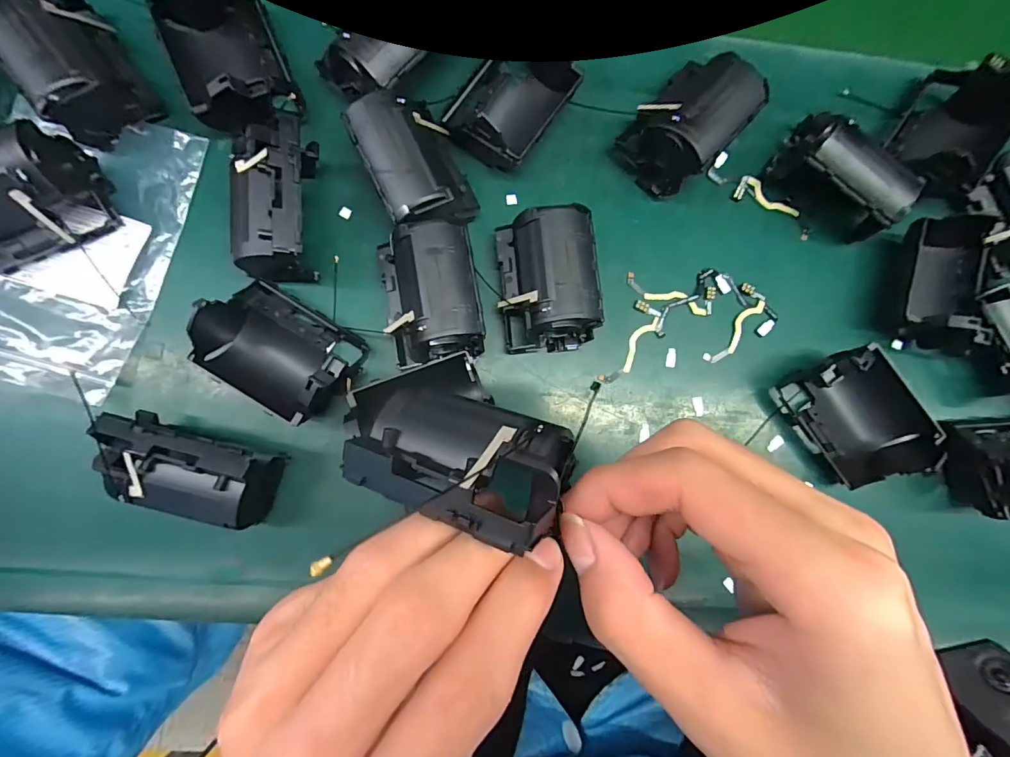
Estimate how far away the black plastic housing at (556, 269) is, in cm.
24.1
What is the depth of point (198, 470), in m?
0.195
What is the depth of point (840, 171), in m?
0.240
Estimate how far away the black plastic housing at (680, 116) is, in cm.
25.4
